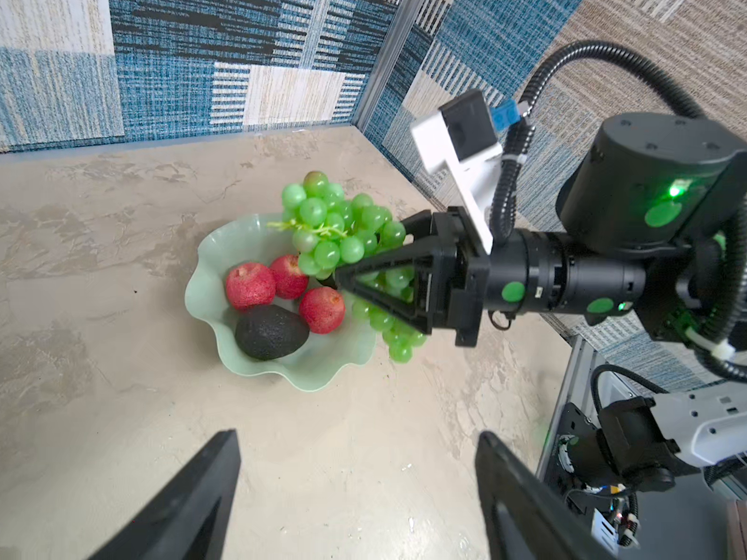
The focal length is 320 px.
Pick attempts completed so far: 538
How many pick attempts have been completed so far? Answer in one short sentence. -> So far, 538 pick attempts have been completed.
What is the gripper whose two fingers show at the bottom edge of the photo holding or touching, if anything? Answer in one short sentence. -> It isn't holding or touching anything.
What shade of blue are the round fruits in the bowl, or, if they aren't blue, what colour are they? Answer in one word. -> Red
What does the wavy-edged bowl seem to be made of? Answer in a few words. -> Smooth, hard plastic
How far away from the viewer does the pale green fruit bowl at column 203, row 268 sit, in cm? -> 33.9
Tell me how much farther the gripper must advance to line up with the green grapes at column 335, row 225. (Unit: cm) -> 15.6
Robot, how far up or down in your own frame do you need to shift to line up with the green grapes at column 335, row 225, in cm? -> up by 1.1
